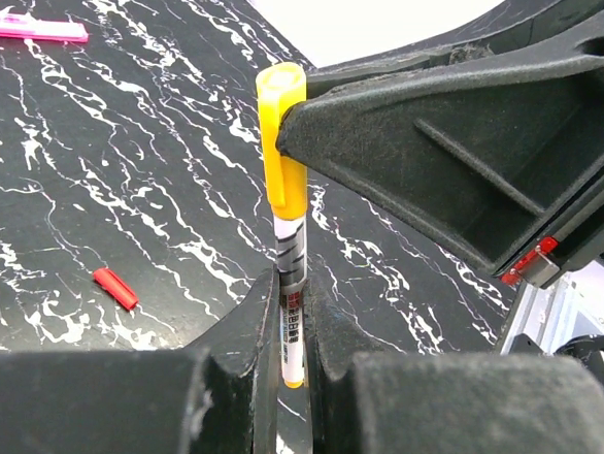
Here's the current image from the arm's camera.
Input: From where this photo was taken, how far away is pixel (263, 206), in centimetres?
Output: 46.1 centimetres.
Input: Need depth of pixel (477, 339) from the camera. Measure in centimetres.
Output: 49.4 centimetres.
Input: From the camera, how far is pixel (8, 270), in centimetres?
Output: 31.0 centimetres.
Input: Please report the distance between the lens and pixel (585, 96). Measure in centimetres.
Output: 11.3 centimetres.
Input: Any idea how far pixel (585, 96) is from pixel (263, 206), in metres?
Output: 0.369 metres.
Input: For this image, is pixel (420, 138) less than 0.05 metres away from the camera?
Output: No.
